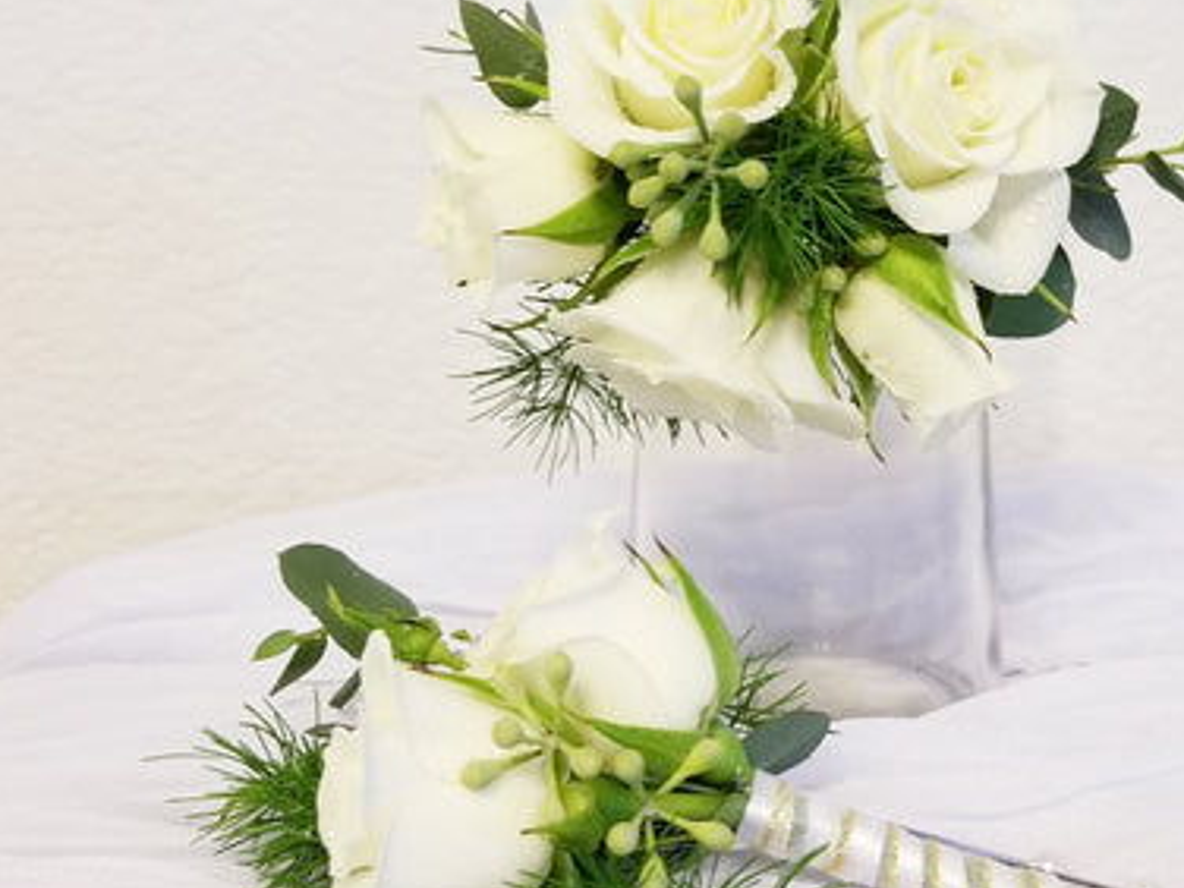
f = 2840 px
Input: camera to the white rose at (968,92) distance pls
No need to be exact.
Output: 356 millimeters.
